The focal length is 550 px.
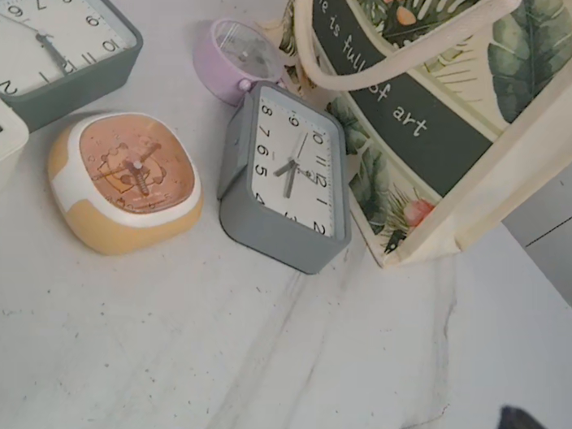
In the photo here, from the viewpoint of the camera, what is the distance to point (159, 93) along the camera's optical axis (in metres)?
0.46

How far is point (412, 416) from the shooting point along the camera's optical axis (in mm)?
447

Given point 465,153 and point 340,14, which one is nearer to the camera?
point 465,153

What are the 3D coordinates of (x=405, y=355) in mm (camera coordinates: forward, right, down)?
(475, 90, 100)

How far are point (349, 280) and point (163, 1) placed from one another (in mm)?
314

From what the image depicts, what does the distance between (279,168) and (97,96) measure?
157mm

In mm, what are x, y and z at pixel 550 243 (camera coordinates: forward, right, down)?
(739, 317, 25)

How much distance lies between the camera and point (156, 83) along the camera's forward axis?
0.47 m

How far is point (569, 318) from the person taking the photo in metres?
0.65

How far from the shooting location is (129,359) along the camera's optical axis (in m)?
0.33

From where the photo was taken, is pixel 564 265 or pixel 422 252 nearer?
pixel 422 252

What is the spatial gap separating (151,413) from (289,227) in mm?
157

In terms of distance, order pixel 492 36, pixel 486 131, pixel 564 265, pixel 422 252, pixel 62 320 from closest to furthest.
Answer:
pixel 62 320 < pixel 492 36 < pixel 486 131 < pixel 422 252 < pixel 564 265

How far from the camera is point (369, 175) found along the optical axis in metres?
0.51

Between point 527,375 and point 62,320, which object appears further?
point 527,375

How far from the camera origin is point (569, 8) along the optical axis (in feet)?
1.22

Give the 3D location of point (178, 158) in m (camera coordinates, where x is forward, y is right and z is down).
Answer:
(0.386, -0.078, -0.038)

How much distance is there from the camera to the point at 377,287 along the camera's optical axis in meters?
0.50

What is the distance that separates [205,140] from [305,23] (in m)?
0.15

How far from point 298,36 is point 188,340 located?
28.0cm

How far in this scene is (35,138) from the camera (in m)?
0.36

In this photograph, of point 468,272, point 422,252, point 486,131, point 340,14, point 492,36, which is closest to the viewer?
point 492,36

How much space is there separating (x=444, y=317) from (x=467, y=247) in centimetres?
9.4
